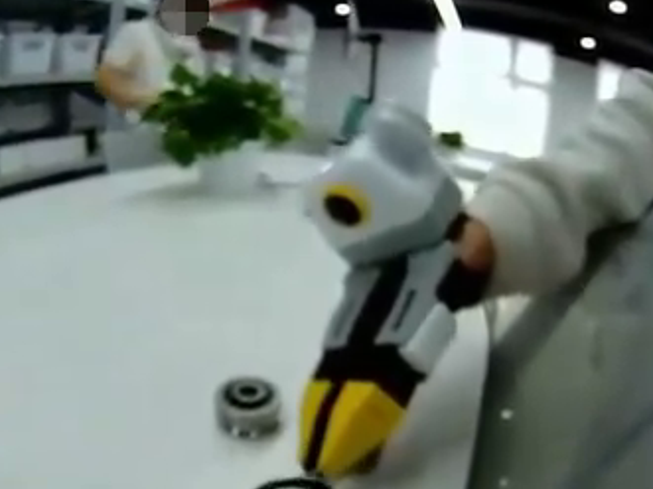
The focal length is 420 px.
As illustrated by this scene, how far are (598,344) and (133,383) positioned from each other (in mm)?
334

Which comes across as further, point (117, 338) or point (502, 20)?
point (502, 20)

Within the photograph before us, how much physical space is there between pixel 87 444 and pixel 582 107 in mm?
5555

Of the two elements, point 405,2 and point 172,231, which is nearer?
point 172,231

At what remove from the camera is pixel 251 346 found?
1.085 ft

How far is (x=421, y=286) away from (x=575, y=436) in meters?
0.141

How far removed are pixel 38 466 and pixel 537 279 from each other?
13.53 inches

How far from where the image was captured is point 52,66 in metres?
1.856

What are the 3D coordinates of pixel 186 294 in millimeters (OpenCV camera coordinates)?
(-144, 49, 413)

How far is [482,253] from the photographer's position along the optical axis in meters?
0.243

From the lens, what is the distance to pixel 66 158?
7.645ft

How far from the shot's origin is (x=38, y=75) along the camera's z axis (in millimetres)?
1746

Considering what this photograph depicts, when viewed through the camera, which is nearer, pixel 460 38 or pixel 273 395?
pixel 273 395

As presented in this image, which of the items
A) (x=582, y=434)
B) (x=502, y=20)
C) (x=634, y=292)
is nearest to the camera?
(x=582, y=434)

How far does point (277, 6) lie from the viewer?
396.6cm

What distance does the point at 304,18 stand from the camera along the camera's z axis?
4459 millimetres

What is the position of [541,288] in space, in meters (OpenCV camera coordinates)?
(0.159, 0.025, 0.281)

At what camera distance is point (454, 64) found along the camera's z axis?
4791 mm

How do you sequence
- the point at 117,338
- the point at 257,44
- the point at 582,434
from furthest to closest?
the point at 257,44 → the point at 117,338 → the point at 582,434

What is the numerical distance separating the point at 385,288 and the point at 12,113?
2909mm

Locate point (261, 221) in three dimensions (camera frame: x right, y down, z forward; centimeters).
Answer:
(-11.2, -4.1, 72.9)

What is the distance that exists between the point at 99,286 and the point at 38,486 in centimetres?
28.6

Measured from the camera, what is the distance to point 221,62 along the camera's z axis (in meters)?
3.553
